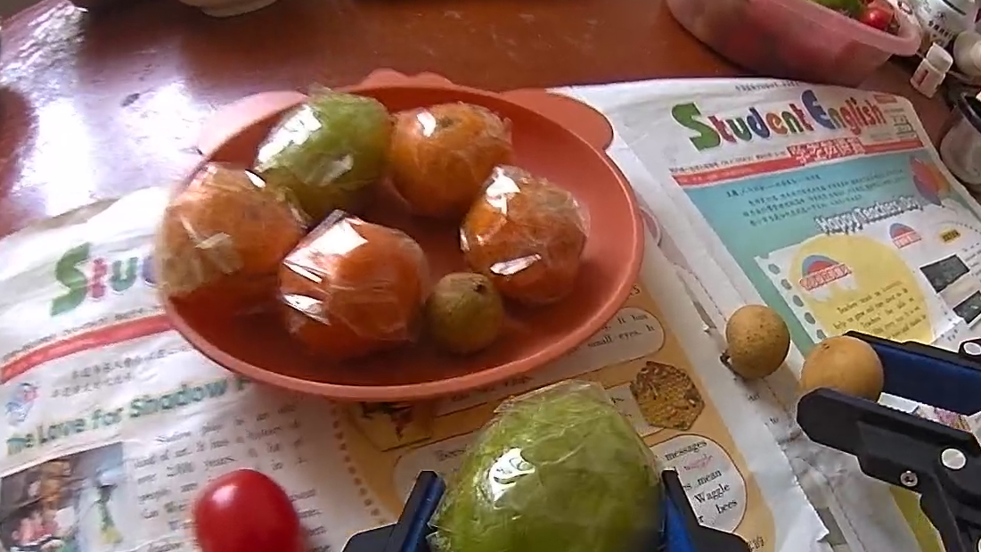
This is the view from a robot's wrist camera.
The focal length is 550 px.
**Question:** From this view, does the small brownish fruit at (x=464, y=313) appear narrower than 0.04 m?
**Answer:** Yes

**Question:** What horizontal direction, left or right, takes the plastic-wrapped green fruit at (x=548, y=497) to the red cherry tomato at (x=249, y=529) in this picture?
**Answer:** Left

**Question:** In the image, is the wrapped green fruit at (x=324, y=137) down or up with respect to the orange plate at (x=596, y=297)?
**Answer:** Up

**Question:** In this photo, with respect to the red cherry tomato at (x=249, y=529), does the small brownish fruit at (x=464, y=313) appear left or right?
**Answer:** Right

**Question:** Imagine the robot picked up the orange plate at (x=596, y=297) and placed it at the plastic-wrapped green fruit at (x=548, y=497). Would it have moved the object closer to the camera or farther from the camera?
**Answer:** Closer

